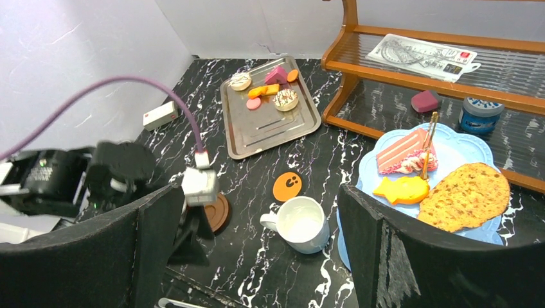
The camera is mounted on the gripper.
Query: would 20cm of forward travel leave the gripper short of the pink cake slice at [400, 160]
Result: No
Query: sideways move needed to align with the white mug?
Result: Lining my fingers up with the white mug takes a sideways move of 6.1cm to the right.
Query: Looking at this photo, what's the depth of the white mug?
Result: The depth at the white mug is 53.5cm.
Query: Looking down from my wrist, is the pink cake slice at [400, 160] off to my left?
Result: No
